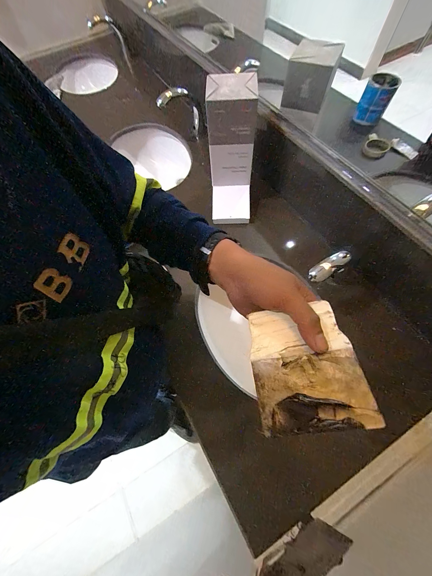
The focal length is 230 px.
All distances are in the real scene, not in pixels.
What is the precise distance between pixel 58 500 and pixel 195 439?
0.793 meters

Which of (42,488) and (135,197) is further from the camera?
(42,488)

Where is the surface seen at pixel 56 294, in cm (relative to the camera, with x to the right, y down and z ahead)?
(-14.6, 0.6, 20.9)

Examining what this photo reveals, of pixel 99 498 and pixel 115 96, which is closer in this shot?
pixel 99 498

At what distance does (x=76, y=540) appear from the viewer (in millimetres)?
1070

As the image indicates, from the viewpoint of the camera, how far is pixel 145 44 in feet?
3.494

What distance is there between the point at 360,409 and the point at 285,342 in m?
0.074

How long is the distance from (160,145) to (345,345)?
120.5 centimetres

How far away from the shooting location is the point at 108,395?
295mm

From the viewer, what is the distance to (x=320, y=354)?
201 millimetres

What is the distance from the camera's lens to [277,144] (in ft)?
2.063

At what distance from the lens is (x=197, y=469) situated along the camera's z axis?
1192mm

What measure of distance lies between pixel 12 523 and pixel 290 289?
1.755 metres

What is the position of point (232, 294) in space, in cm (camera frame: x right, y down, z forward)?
(1.9, 0.8, 26.6)

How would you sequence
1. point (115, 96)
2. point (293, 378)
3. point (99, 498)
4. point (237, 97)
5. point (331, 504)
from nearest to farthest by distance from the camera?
point (293, 378), point (331, 504), point (237, 97), point (99, 498), point (115, 96)

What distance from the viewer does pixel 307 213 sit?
2.266 feet

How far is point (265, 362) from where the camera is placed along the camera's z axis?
0.208m

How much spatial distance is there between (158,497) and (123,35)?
2373 mm

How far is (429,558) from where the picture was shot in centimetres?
32.9

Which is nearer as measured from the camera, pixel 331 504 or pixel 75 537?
pixel 331 504

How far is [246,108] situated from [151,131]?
2.254 ft

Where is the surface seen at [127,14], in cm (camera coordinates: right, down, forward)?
(-41.2, -127.4, 105.6)

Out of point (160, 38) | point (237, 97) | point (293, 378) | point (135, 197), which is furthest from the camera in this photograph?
point (160, 38)
